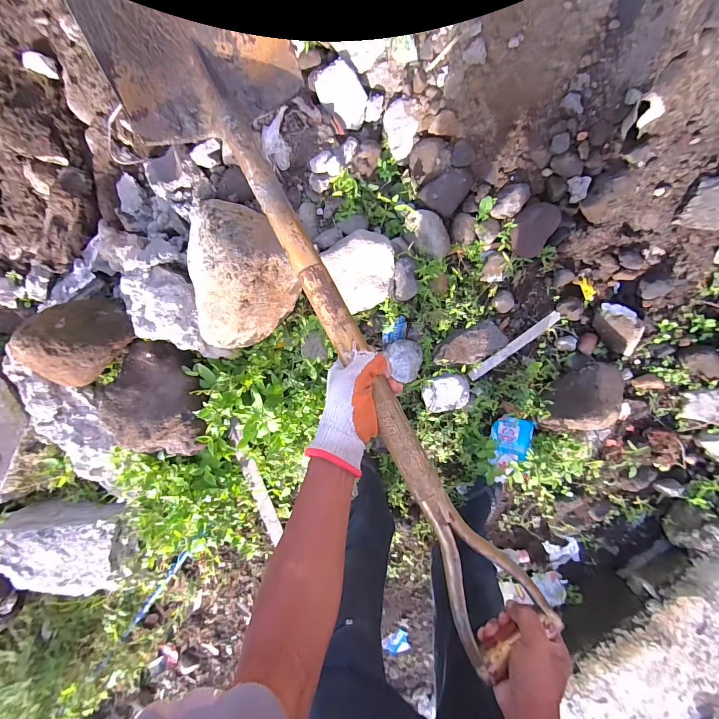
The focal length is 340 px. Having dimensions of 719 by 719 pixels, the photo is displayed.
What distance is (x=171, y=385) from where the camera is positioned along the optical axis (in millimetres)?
866

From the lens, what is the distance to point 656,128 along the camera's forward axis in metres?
0.71

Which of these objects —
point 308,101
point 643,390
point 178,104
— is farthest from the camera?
point 643,390

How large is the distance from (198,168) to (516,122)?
0.76 metres

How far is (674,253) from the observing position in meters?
0.79

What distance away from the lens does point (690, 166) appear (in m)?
0.71

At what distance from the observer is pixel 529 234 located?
82.0 centimetres

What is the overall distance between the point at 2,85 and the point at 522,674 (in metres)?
1.51

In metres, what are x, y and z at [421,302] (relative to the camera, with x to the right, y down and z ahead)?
(0.167, -0.155, 0.923)

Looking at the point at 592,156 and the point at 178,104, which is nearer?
the point at 178,104

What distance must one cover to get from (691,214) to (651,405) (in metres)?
0.46

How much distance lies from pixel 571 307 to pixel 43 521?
5.273 ft

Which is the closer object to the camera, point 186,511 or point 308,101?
point 308,101

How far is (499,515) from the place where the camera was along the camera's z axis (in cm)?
100.1

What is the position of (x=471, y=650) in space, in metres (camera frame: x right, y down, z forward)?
(0.127, 0.329, 0.388)

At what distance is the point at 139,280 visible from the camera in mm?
838

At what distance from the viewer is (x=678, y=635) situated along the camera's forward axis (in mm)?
816

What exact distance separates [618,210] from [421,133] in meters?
0.49

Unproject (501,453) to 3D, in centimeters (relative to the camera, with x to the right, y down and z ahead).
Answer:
(38.0, 25.2, 91.9)

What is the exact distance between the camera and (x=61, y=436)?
965 mm

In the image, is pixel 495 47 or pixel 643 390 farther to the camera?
pixel 643 390

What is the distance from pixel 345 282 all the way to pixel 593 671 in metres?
1.15

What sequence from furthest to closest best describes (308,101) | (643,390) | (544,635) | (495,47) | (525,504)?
1. (525,504)
2. (643,390)
3. (308,101)
4. (495,47)
5. (544,635)
